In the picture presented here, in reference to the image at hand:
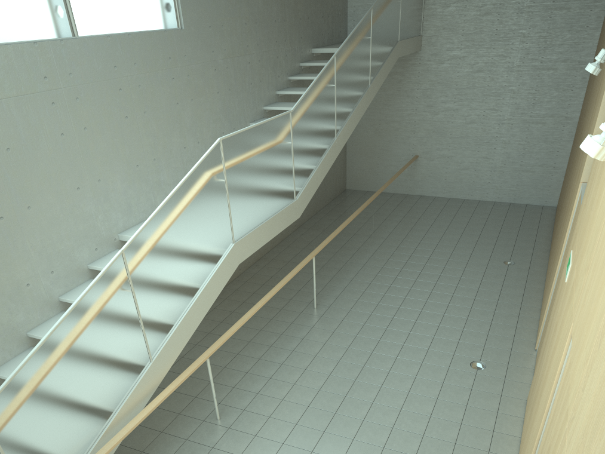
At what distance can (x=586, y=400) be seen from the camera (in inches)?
72.3

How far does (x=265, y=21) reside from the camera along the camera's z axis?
891 cm

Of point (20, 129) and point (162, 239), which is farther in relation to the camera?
point (20, 129)

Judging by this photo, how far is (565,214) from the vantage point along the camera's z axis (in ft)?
22.7

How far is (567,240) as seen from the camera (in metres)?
5.70

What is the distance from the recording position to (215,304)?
775 centimetres

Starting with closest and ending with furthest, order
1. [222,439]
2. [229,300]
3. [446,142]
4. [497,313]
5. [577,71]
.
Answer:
1. [222,439]
2. [497,313]
3. [229,300]
4. [577,71]
5. [446,142]

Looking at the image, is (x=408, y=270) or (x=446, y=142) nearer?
(x=408, y=270)

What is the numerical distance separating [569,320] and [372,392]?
2840mm

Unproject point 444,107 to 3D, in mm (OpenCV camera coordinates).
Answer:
(2927, -2351, 11661)

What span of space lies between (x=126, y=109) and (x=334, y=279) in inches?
153

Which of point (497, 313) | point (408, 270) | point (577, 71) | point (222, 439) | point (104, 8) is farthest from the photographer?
point (577, 71)

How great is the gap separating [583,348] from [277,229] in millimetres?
4414

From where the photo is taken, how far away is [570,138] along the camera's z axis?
10826 millimetres

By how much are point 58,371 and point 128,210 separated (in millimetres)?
3073

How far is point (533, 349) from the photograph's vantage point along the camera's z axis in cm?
622

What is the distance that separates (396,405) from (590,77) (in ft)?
24.6

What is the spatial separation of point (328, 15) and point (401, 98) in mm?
2197

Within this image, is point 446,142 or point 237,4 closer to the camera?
point 237,4

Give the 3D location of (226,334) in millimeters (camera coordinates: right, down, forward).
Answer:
(-805, 1097, 5248)

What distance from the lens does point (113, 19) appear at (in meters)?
6.08

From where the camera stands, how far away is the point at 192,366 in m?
4.72

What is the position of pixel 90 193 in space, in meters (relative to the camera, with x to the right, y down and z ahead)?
(-2.25, -0.33, 5.73)
